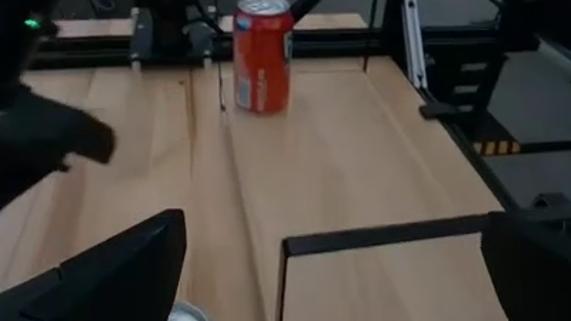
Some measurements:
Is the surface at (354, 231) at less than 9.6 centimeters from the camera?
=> No.
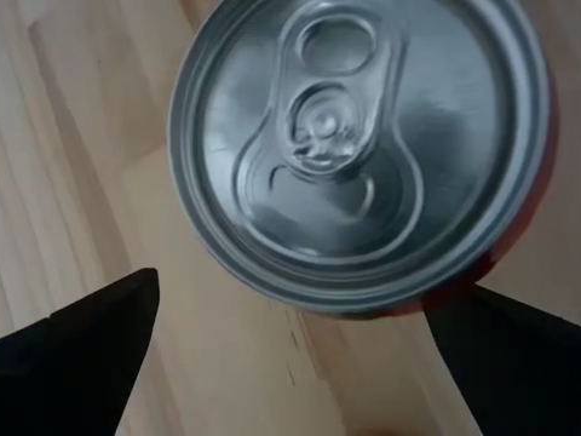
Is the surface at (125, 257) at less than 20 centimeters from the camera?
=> No.
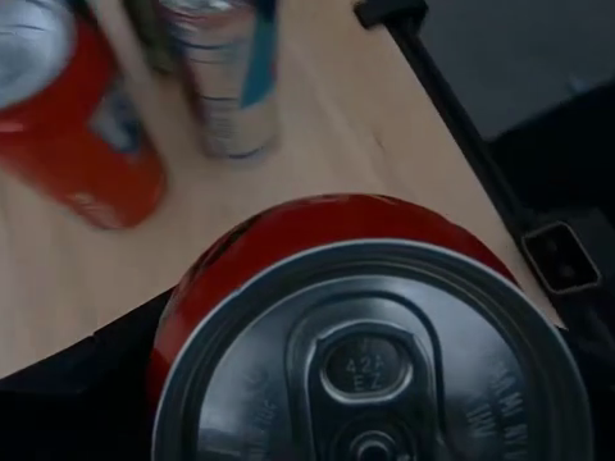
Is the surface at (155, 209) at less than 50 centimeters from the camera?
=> Yes.
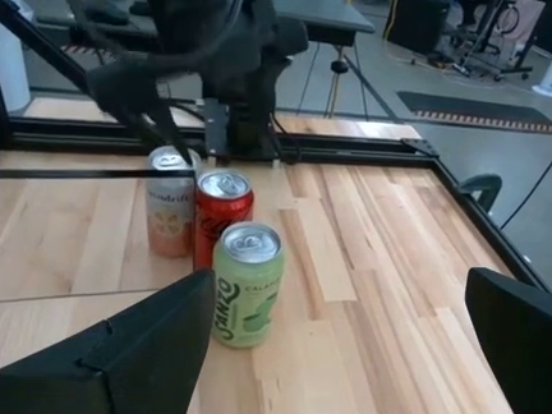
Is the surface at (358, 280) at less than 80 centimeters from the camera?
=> Yes.
